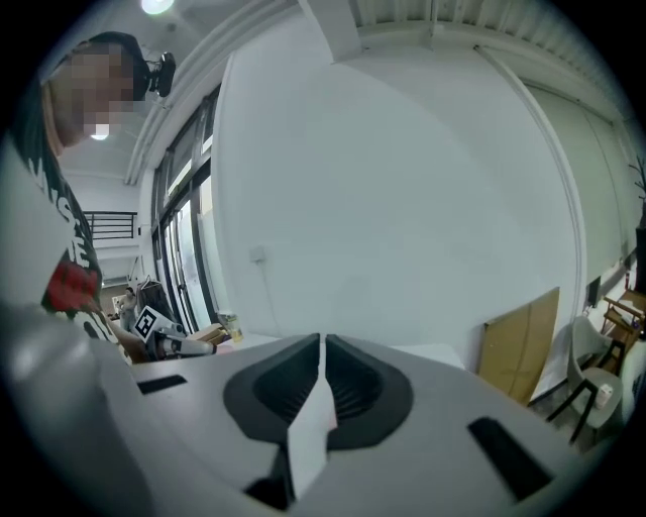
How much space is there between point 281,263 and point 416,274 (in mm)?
654

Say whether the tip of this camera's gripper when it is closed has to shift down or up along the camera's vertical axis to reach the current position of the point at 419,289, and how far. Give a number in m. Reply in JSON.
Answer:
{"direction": "down", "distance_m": 0.071}

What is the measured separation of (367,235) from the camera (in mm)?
636

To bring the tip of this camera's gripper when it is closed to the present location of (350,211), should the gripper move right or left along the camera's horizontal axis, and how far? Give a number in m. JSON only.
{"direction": "right", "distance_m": 0.120}

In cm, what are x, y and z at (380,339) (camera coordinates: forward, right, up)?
(64.0, 25.5, -37.2)

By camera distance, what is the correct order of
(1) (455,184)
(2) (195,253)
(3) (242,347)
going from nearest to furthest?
(1) (455,184), (3) (242,347), (2) (195,253)

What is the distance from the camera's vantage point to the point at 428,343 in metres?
0.564

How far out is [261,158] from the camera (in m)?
0.786

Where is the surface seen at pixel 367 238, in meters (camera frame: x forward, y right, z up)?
(0.637, 0.184, 0.090)

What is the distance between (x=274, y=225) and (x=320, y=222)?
10.67 inches

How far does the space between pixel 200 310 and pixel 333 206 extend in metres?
2.299

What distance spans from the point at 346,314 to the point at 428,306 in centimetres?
36.7

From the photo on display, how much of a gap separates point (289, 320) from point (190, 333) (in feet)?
8.215

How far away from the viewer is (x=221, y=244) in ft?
3.076

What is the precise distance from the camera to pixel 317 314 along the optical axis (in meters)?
0.748

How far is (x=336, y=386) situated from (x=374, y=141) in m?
0.831

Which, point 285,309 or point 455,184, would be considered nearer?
point 455,184

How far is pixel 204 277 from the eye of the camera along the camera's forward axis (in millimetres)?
1566

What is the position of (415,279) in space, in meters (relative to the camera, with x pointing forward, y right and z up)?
(0.579, 0.375, -0.081)

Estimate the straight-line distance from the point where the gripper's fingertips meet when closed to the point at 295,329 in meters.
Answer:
0.793

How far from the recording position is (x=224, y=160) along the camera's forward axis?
910 mm

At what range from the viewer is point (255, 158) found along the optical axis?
801 mm

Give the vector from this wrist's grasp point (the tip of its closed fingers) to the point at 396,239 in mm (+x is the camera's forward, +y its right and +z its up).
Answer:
(490, 302, 136)

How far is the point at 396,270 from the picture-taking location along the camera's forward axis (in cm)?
60.5

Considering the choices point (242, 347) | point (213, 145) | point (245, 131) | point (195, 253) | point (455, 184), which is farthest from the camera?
point (195, 253)

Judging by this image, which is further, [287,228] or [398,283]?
[287,228]

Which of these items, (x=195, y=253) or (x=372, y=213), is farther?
(x=195, y=253)
